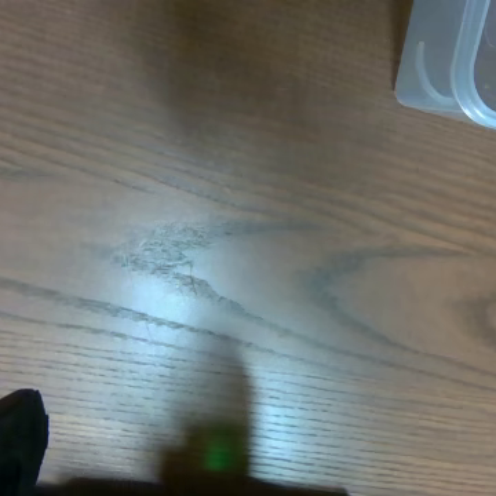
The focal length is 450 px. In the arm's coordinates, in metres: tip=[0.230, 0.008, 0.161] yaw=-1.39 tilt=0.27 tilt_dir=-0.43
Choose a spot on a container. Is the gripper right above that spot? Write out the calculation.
Container: pixel (477, 40)
Where the gripper would land: (242, 236)
Gap right in the image ~ 0.077 m
Gap up in the image ~ 0.090 m
Image right, in the arm's axes = (cos(yaw), sin(yaw)) = (cos(-1.39), sin(-1.39)) = (0.180, -0.984)
Image up, in the arm's axes = (-sin(yaw), cos(yaw)) = (0.984, 0.180)
Move = gap right * image right + gap up * image up = 0.077 * (0.180, -0.984) + 0.090 * (0.984, 0.180) = (0.102, -0.060) m
Goal = tip + move = (0.230, 0.008) + (0.102, -0.060) = (0.332, -0.052) m
Length of the move = sqrt(0.102**2 + (-0.060)**2) = 0.118 m
Lined up (within 0.02 m)? 0.118 >= 0.02, so no
